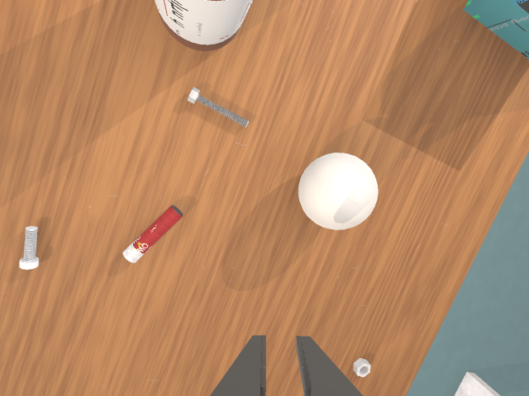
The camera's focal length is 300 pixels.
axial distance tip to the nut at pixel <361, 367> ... 12.6 centimetres
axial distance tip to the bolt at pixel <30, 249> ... 5.3 centimetres
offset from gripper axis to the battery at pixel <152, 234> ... left 7.8 centimetres and up 3.2 centimetres
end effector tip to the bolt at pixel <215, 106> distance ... 13.7 centimetres
